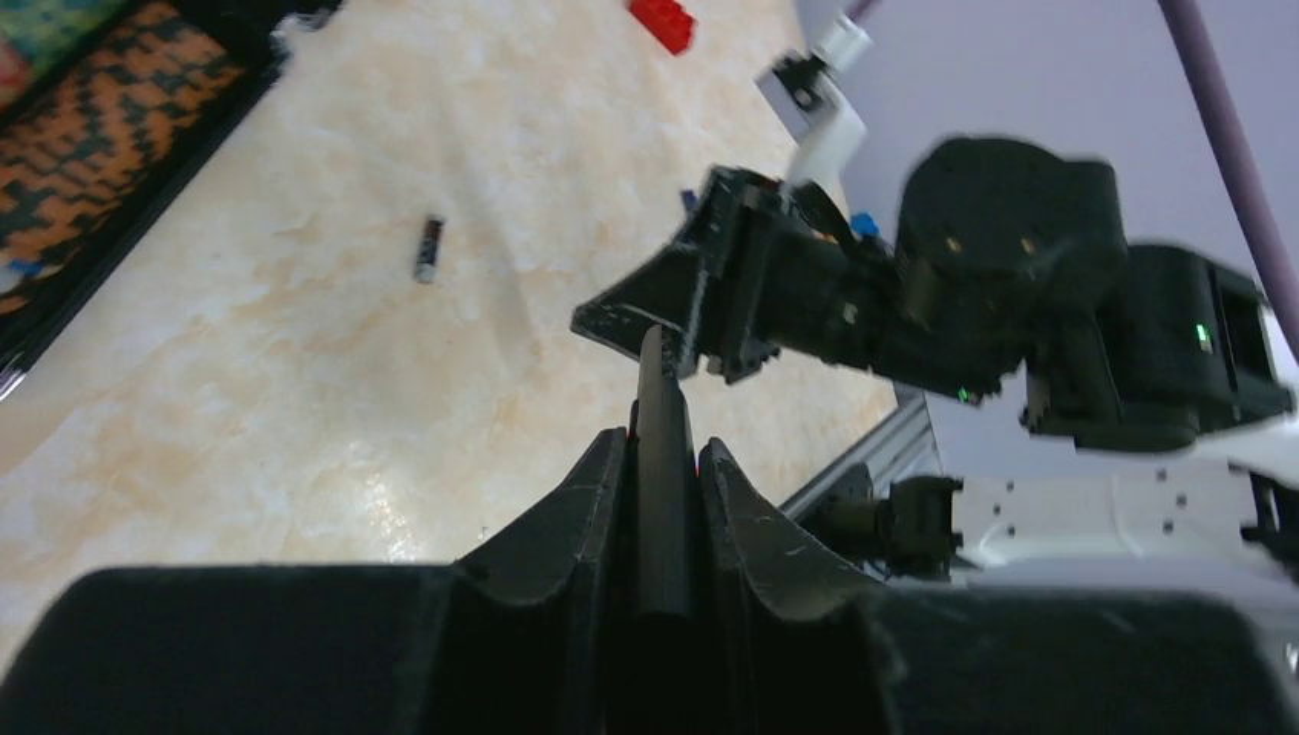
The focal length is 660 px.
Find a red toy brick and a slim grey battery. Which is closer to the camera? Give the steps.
Red toy brick: pixel (670, 31), depth ~ 57.9 cm
Slim grey battery: pixel (426, 261), depth ~ 38.6 cm
Depths: 38.6 < 57.9
Closer: slim grey battery
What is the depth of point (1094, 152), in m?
0.698
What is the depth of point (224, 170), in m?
0.321
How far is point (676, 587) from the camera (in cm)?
8.9
